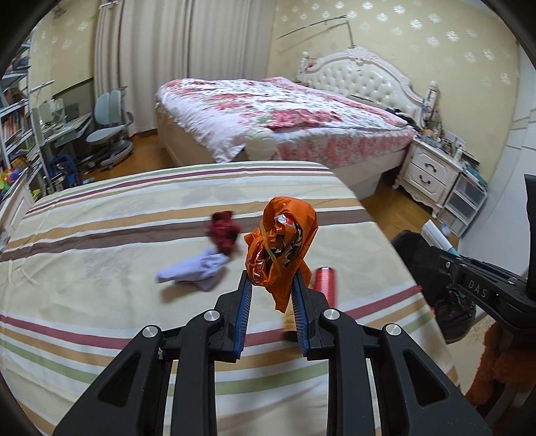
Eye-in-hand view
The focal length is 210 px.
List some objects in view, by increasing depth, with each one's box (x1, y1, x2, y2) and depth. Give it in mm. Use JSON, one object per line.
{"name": "red cylindrical can", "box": [314, 267, 336, 308], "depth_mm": 184}
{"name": "lavender cloth", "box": [156, 247, 229, 291], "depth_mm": 190}
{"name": "dark red cloth", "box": [209, 211, 241, 256], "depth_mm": 221}
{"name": "bed", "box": [155, 47, 424, 199], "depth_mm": 719}
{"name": "white nightstand", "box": [393, 139, 463, 218], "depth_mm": 1363}

